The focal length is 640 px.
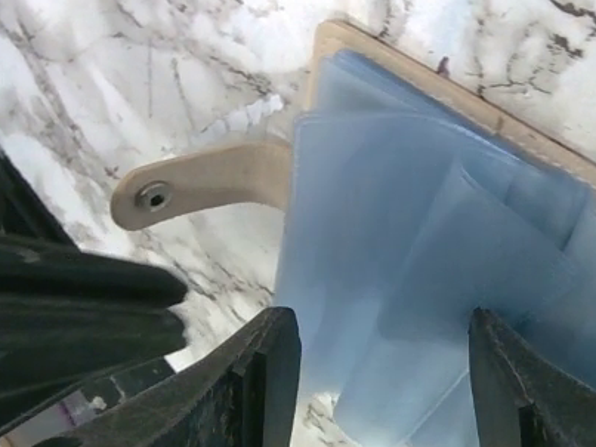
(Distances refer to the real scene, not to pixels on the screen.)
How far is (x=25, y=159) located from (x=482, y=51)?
1.072 ft

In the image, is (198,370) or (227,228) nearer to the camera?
(198,370)

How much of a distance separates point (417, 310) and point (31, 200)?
31.5cm

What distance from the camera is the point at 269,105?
0.198 m

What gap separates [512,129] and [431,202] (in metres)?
0.025

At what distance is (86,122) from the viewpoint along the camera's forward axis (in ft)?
1.020

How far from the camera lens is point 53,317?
0.482 feet

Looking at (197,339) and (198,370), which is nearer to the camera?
(198,370)

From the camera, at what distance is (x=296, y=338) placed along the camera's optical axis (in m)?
0.147

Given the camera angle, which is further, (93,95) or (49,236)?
(49,236)

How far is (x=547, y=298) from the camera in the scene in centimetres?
13.5

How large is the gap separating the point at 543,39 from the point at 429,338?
0.078 metres

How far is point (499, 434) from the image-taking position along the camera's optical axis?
9.6 centimetres

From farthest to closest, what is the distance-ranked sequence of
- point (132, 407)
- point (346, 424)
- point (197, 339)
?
point (197, 339) > point (346, 424) > point (132, 407)

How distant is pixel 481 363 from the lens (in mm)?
120

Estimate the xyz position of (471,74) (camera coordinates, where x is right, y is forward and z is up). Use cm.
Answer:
(3.8, 13.7, 3.2)

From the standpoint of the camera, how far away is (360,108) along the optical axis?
15.8 cm

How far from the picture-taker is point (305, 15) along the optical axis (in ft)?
0.570

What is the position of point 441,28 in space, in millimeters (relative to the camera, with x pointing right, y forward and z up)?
(32, 140, 43)

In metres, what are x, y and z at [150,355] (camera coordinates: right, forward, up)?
(-0.035, 0.161, -0.032)

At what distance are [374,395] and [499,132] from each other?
0.086m

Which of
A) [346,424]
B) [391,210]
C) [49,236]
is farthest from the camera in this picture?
[49,236]
